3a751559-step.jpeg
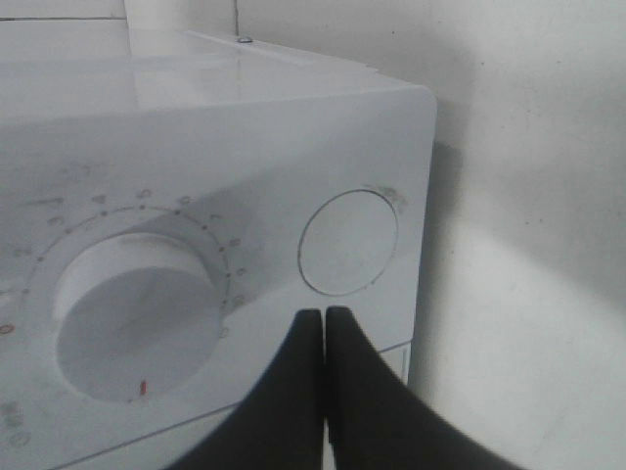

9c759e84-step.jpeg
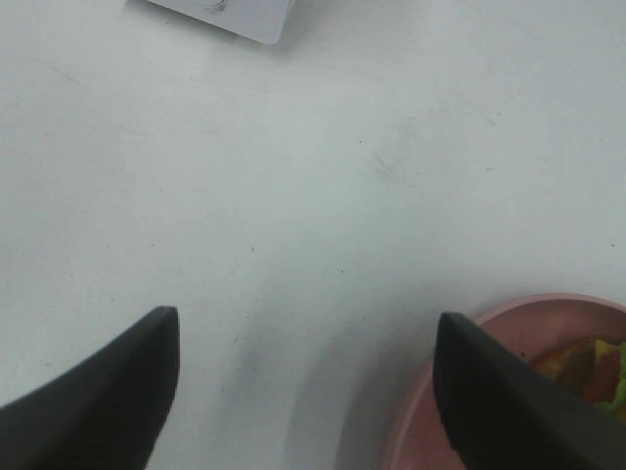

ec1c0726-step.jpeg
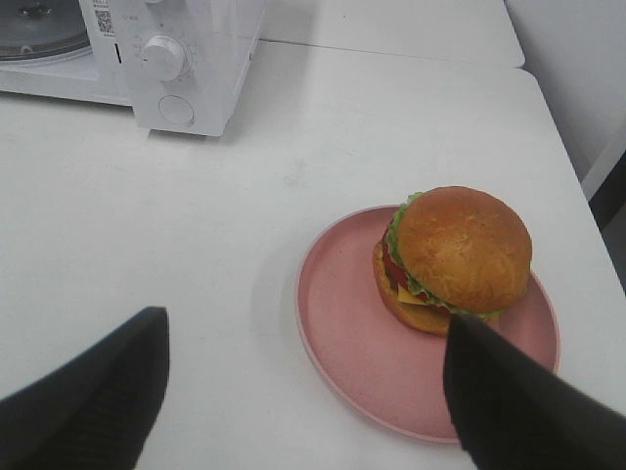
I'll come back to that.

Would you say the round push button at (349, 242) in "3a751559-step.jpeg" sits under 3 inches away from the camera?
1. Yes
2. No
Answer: 2
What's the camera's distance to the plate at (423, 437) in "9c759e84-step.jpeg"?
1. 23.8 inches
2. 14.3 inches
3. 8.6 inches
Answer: 3
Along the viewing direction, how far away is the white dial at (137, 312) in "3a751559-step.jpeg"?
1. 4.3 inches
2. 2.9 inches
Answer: 1
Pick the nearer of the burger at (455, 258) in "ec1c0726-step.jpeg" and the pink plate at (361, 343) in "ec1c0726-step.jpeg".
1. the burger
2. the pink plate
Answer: 1
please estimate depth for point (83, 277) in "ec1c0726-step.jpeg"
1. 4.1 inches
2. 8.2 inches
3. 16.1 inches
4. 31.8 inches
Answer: 3
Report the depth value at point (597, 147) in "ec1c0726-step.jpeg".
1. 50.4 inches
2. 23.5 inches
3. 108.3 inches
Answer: 2
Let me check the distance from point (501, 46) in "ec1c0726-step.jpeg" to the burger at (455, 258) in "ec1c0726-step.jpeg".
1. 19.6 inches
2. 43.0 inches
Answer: 1
